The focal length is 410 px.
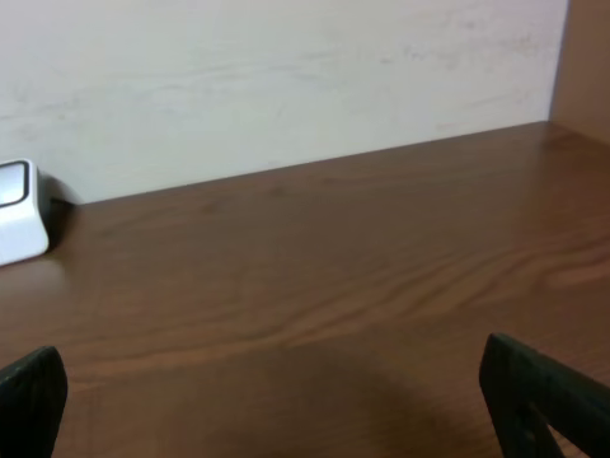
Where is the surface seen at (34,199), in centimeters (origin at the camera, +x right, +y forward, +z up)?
(-30.6, 43.6, 3.4)

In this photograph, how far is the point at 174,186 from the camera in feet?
1.890

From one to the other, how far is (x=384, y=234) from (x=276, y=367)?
0.639 feet

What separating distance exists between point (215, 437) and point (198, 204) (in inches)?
12.92

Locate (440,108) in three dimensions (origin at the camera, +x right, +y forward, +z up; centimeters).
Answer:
(19.1, 60.9, 17.2)

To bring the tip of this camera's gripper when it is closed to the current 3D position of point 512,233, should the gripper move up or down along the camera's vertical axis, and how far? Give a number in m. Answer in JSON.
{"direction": "up", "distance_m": 0.030}

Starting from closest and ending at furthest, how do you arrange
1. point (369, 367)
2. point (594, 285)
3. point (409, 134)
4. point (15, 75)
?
point (369, 367), point (594, 285), point (15, 75), point (409, 134)

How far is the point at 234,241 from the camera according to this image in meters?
0.450

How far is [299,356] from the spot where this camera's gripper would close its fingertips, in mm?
225

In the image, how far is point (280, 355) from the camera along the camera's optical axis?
1.027 feet

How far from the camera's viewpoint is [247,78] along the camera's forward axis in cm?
52.5

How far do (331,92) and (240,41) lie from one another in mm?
136

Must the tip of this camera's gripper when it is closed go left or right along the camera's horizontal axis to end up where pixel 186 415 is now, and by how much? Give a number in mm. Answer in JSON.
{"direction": "left", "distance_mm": 71}

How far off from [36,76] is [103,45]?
0.092 m

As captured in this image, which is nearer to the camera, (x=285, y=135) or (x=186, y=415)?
(x=186, y=415)

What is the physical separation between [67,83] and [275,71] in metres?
0.259

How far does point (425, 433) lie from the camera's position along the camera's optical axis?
10.10 inches

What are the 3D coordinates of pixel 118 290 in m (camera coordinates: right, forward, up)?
(-0.184, 0.391, -0.061)

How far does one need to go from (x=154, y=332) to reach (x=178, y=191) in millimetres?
274

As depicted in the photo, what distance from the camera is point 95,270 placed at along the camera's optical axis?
0.421 meters

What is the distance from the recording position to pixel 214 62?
507 mm

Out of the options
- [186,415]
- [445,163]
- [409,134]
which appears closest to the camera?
[186,415]

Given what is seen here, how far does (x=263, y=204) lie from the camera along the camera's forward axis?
51.6 centimetres

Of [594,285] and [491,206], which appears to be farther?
[491,206]

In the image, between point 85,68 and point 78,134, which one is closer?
point 85,68

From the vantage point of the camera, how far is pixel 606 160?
21.25 inches

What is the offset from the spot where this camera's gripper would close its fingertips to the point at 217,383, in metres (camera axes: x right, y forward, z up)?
(-0.054, 0.199, -0.077)
